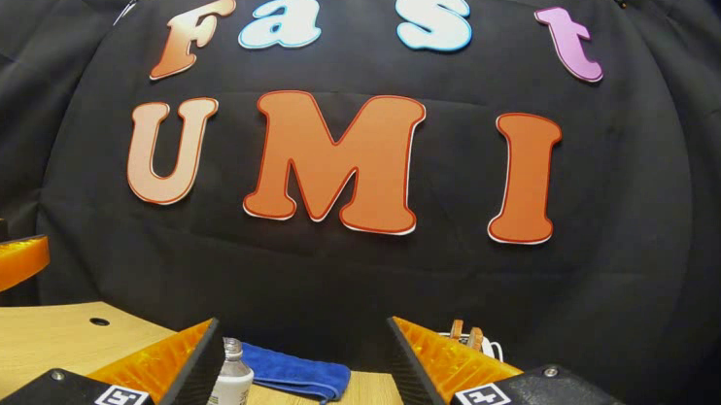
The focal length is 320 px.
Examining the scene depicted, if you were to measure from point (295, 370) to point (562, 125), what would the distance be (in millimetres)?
718

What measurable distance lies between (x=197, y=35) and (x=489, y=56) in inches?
28.63

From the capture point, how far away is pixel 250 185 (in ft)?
1.80

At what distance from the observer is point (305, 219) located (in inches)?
20.91

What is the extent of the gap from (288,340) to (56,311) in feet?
1.86

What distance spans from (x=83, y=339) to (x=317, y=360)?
1.576ft

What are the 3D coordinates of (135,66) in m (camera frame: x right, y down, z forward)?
(-0.628, -0.449, 0.630)

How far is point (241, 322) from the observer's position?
53.3 centimetres

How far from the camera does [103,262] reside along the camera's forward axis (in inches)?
22.24

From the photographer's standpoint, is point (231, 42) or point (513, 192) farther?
point (231, 42)

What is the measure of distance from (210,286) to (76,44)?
41.42 inches

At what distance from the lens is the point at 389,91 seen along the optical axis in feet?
1.77

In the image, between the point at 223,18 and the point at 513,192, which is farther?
the point at 223,18

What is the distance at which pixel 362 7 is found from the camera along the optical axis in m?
0.58

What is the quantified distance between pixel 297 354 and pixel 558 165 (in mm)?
633

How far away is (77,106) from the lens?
622 mm

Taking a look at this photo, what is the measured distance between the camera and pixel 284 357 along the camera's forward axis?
1.700 feet

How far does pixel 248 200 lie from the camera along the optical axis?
54.1 cm

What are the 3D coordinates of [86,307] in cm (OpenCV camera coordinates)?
(-66.8, 32.5, 50.8)

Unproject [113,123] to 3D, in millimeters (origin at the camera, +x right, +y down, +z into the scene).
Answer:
(-653, -239, 606)
